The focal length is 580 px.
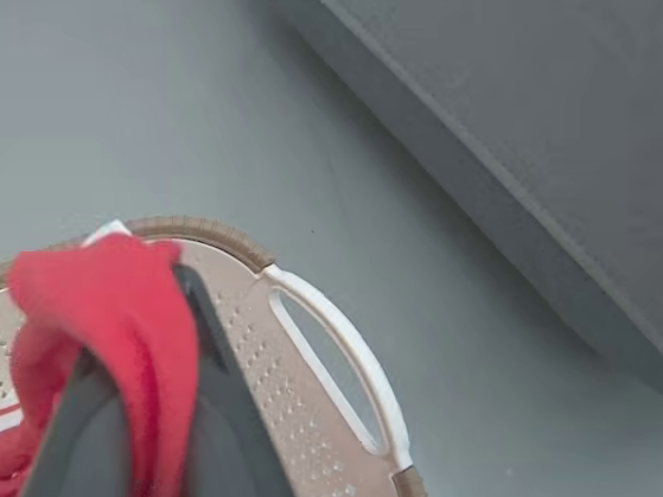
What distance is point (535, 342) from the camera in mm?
526

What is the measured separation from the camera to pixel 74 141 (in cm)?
48.7

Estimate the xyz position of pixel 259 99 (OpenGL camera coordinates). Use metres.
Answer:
(-0.069, 0.147, -0.572)

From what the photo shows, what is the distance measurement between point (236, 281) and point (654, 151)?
229 millimetres

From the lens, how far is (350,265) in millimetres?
512

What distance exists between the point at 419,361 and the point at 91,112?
0.359 meters

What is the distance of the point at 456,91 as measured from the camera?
0.428 meters

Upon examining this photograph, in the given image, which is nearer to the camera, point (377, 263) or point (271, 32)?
point (377, 263)

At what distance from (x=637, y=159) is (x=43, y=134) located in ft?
1.431

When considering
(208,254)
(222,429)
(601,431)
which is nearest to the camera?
(222,429)

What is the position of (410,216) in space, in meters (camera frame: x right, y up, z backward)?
(0.068, 0.029, -0.555)

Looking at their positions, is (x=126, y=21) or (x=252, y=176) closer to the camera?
(x=252, y=176)

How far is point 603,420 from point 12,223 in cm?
49.2

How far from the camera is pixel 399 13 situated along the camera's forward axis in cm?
43.4

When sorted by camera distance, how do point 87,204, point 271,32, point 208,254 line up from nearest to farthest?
1. point 208,254
2. point 87,204
3. point 271,32

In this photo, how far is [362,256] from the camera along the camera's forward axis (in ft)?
1.703

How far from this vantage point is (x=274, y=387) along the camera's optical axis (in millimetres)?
326

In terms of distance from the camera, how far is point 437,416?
1.545 feet

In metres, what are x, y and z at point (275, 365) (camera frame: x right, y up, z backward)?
(-0.030, -0.065, -0.322)

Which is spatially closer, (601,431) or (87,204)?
(87,204)

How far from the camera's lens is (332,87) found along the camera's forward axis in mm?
607

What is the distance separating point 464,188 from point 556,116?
0.347 ft

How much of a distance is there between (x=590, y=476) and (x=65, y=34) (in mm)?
597
